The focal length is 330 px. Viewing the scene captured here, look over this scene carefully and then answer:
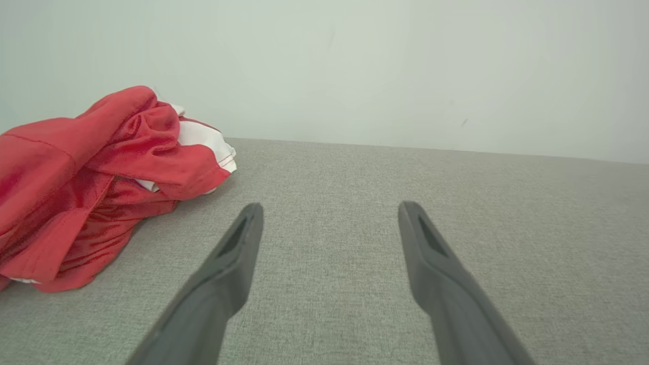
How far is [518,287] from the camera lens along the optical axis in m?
0.247

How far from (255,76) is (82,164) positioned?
1.474 ft

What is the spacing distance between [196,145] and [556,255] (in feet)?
1.149

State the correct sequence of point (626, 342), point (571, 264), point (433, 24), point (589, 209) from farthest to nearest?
point (433, 24) > point (589, 209) > point (571, 264) > point (626, 342)

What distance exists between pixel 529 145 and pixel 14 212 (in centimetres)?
79.0

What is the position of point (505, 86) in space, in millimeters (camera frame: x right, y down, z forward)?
(345, -182, 632)

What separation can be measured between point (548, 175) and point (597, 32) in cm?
36.7

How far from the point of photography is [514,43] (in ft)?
1.964

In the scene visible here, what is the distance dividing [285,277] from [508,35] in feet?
1.968

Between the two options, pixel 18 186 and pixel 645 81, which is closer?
pixel 18 186

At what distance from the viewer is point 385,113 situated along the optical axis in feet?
2.185

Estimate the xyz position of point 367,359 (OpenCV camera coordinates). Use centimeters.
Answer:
(2.7, 11.1, 19.9)

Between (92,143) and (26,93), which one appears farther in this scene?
(26,93)

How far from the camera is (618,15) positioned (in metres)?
0.568

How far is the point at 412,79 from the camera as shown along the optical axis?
0.636m

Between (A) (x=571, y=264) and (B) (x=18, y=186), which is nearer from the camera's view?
(B) (x=18, y=186)

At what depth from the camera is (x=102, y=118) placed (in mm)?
262

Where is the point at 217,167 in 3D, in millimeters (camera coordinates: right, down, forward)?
(-108, -15, 336)

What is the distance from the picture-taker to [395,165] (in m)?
0.423

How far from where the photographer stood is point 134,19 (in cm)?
61.2

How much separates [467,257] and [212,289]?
0.247 m

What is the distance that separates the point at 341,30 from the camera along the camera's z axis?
60.5cm

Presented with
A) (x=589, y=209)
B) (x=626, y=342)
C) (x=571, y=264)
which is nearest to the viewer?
(x=626, y=342)
